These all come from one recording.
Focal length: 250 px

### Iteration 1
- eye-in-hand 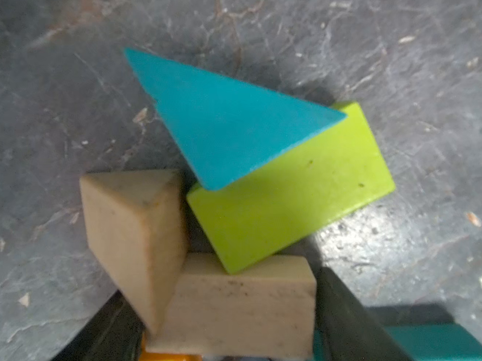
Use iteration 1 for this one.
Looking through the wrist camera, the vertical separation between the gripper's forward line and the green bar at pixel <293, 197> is 4.1 cm up.

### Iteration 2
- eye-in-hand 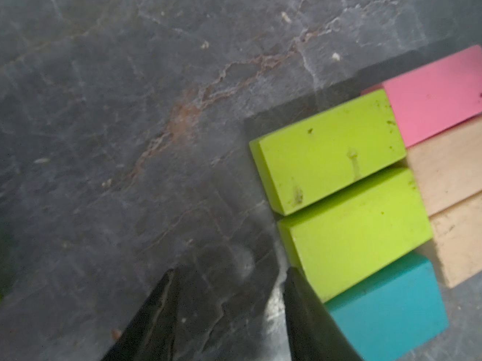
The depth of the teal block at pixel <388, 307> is 9.9 cm.
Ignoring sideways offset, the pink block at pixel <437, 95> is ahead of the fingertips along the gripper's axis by 4.7 cm.
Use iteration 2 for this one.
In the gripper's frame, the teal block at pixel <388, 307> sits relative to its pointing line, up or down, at 1.1 cm down.
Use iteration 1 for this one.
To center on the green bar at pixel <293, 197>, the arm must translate right.
